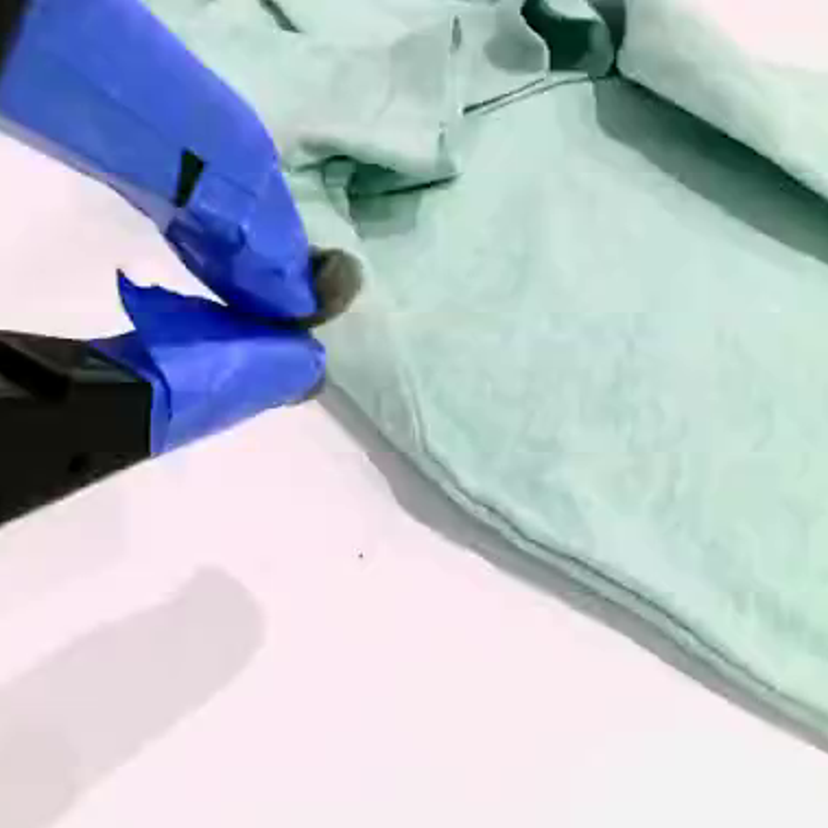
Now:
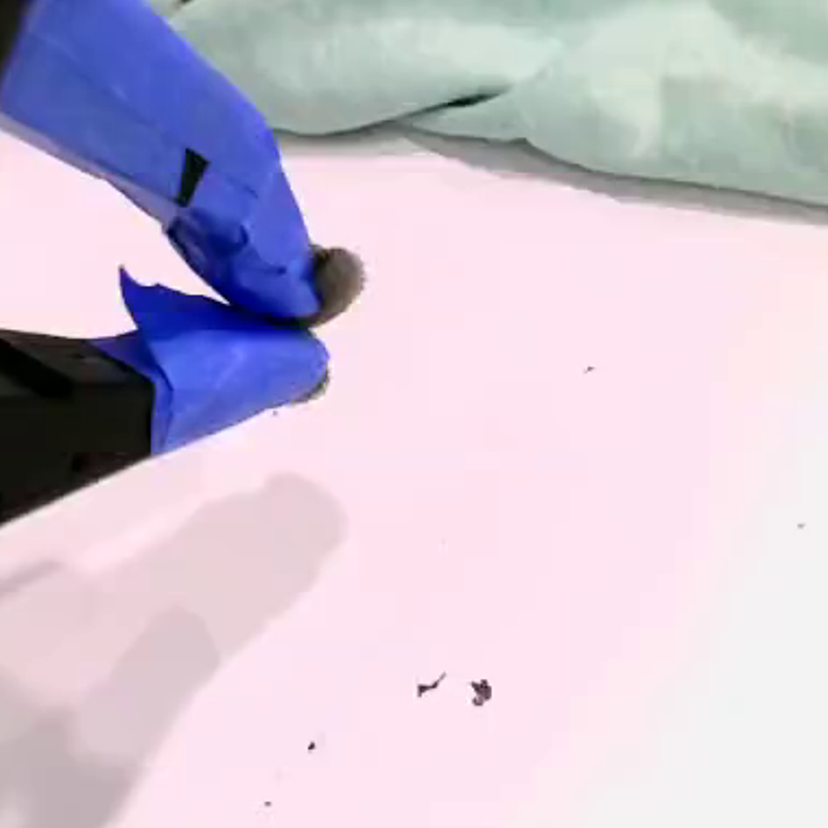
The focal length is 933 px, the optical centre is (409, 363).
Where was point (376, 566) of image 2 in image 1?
[523, 616]
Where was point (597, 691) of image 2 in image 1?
[810, 785]
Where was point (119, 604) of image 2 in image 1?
[221, 635]
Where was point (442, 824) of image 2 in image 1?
out of view
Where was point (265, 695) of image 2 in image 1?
[395, 756]
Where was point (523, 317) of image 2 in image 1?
[673, 368]
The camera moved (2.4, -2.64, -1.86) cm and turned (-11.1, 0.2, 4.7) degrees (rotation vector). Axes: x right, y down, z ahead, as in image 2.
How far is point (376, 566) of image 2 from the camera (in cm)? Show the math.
In image 1: (523, 616)
Lens distortion: too large to triangulate
Depth ≈ 16.1 cm
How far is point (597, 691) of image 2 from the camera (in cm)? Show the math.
In image 1: (810, 785)
Lens distortion: too large to triangulate
Depth ≈ 14.7 cm
